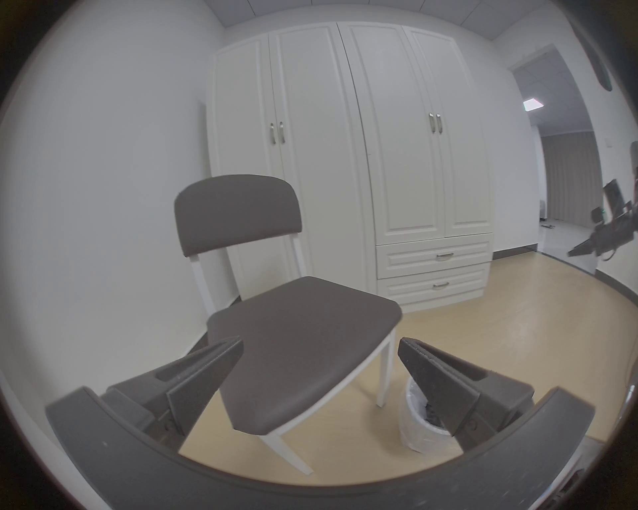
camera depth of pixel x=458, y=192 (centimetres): 72.4
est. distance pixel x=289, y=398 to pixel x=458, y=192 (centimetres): 108.3
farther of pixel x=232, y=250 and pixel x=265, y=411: pixel x=232, y=250
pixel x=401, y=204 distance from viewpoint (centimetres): 77.1
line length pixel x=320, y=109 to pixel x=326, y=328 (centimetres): 89.9
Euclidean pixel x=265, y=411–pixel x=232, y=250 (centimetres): 85.5
